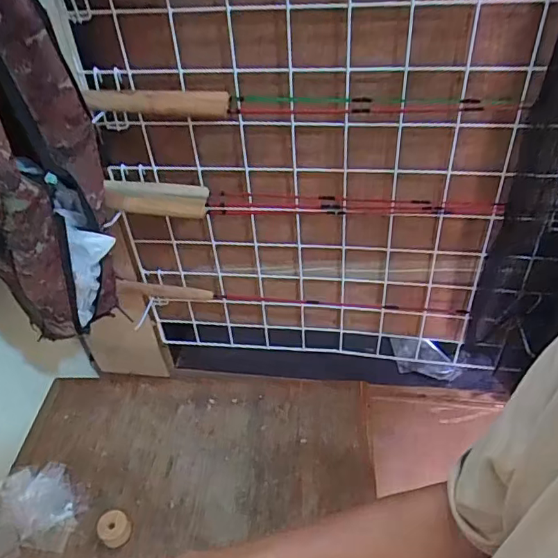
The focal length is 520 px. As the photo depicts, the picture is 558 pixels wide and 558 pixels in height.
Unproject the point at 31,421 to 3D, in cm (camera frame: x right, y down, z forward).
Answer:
(-36.2, 20.8, 75.3)

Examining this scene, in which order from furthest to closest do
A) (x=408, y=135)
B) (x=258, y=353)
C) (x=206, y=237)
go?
1. (x=258, y=353)
2. (x=206, y=237)
3. (x=408, y=135)

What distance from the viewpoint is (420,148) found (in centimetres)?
57.9

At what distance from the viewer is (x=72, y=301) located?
570mm

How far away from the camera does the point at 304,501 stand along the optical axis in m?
0.653

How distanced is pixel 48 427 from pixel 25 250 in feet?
1.199

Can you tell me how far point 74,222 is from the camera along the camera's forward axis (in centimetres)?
55.6

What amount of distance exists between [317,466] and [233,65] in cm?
50.3

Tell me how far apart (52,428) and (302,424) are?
36.1 cm

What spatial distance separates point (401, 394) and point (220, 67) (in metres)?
0.604

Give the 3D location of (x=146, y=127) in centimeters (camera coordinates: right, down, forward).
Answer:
(-15.2, -17.3, 59.1)

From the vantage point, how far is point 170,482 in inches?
26.57

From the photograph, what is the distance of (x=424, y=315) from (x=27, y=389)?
22.99 inches

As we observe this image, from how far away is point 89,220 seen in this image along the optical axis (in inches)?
21.54

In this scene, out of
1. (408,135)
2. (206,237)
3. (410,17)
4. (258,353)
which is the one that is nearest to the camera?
(410,17)

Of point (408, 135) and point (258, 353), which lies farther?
point (258, 353)

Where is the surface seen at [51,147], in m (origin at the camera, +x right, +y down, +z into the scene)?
(-0.218, -0.126, 0.494)

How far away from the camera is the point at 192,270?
742 mm

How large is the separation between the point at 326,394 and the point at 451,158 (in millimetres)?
380

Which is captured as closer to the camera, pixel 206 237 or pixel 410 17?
pixel 410 17

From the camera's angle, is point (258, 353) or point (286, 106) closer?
point (286, 106)

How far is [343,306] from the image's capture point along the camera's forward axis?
75.1cm

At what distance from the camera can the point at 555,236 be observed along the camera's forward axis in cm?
61.0
